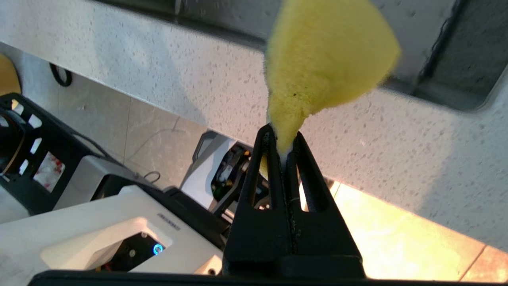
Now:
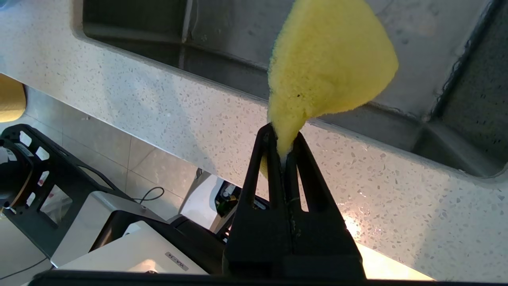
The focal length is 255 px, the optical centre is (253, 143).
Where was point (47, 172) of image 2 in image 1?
[40, 139]
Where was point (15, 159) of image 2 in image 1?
[7, 125]
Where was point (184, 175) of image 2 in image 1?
[181, 163]
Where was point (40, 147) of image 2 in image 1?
[33, 115]
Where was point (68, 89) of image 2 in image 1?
[60, 49]
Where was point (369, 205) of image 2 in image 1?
[356, 145]
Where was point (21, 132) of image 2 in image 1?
[13, 100]
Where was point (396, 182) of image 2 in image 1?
[381, 120]
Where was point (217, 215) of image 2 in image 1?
[213, 200]
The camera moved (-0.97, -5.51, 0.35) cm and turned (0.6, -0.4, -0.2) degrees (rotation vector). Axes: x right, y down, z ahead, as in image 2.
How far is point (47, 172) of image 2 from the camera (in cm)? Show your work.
Match in image 1: (40, 139)
Lens distortion: small
Corrected for the turn = (40, 139) rotated by (-0.6, 0.4, 0.2) degrees = (43, 141)
Shift in y = 141 - 172 = -31 px
Pixels from centre = 141 - 143 = -2 px
Depth = (focal length * move down - pixels from centre * move ahead) / shift = (255 * (-5.51) - (-2) * 0.35) / (-31) = (-1405.05 - (-0.7)) / (-31) = -1404.35 / (-31) = 45.3 cm
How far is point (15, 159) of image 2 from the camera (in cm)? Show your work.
Match in image 1: (7, 125)
Lens distortion: small
Corrected for the turn = (7, 125) rotated by (-0.6, 0.4, 0.2) degrees = (11, 127)
Shift in y = 127 - 159 = -32 px
Pixels from centre = 127 - 143 = -16 px
Depth = (focal length * move down - pixels from centre * move ahead) / shift = (255 * (-5.51) - (-16) * 0.35) / (-32) = (-1405.05 - (-5.6)) / (-32) = -1399.45 / (-32) = 43.7 cm
